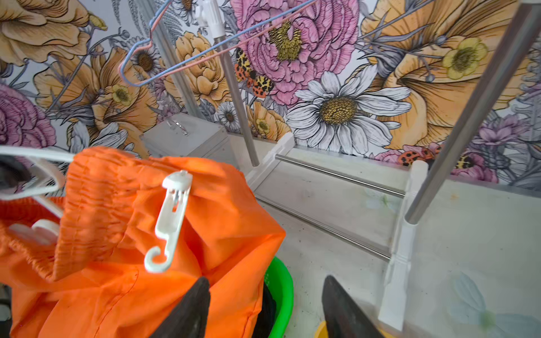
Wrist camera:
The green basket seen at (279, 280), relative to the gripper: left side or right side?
right
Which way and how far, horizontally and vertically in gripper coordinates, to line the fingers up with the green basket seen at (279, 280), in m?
right: 0.021 and down: 0.198
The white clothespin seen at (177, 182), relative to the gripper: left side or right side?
left
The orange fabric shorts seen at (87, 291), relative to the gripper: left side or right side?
left
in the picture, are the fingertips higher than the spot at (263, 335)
yes
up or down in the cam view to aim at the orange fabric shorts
down
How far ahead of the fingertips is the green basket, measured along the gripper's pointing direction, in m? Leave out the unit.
0.148
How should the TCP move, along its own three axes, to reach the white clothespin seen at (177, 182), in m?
left: 0.063, up: 0.025 and forward: 0.054
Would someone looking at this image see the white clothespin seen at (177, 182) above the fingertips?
yes
